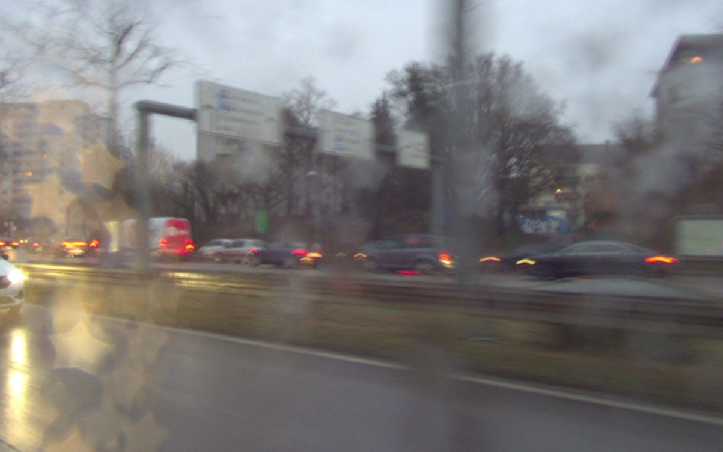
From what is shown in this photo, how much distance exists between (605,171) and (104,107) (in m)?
31.6

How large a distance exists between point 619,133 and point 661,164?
3190 millimetres

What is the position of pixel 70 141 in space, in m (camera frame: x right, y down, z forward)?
(-10.30, -2.89, 20.65)

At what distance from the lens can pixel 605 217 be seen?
44.3 meters

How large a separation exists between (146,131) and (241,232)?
34346 millimetres

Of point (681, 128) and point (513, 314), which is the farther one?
point (681, 128)

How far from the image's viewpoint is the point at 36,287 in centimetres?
1585

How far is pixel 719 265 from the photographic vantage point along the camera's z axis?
95.8 ft

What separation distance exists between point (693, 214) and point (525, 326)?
24.9 metres

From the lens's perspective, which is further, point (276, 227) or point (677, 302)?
point (276, 227)

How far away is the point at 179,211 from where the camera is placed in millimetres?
66111

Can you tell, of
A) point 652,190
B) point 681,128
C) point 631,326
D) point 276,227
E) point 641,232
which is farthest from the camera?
point 276,227

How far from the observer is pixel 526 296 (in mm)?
6913

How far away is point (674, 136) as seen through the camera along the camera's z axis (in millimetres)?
31796

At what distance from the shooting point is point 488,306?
717 centimetres

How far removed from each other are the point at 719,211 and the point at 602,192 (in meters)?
10.6

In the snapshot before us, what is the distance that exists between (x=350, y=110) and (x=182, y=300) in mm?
17847

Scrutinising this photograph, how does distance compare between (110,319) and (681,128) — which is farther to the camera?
(681,128)

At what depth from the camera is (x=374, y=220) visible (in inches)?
1693

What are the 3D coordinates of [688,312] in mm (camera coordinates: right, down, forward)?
(3144, 805, 5974)

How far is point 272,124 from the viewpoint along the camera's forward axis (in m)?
25.3

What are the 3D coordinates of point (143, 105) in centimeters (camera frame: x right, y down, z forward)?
(-780, -417, 2095)

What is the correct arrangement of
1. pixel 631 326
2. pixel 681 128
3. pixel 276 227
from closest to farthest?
1. pixel 631 326
2. pixel 681 128
3. pixel 276 227
